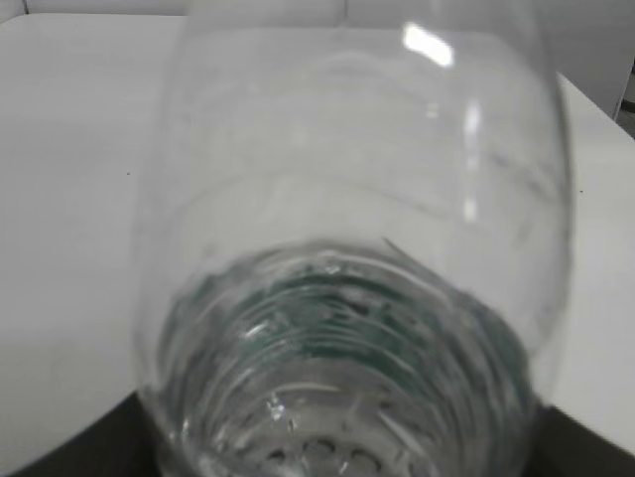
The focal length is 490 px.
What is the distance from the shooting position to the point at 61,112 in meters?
0.370

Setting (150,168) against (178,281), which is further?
(150,168)

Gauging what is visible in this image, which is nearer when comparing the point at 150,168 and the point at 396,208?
the point at 396,208

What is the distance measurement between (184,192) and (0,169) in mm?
121

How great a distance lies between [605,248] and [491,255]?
0.065 metres

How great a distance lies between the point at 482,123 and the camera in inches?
13.94

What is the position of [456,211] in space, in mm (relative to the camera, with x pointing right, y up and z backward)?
(76, 6, -267)

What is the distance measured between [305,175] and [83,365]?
0.513 feet

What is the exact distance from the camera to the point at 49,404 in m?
0.173

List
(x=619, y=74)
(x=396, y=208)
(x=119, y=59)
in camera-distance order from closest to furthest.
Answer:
1. (x=396, y=208)
2. (x=119, y=59)
3. (x=619, y=74)

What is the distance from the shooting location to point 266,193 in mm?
276

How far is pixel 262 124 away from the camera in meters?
0.343

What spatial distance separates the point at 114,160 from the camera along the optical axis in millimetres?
314

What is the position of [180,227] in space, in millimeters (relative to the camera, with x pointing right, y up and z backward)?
(-71, -2, -253)

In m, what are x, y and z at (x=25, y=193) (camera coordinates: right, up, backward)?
(-0.167, 0.017, -0.281)

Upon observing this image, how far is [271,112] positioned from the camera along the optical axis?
1.174 feet

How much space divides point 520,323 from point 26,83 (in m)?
0.422

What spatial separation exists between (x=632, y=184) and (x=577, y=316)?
0.452 feet

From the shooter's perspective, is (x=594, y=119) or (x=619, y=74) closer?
(x=594, y=119)

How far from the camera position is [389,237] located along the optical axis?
0.811ft

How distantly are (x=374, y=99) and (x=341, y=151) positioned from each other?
0.272 ft

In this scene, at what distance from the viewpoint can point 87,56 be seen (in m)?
0.473

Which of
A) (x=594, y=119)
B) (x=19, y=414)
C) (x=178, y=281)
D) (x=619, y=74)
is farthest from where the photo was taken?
(x=619, y=74)
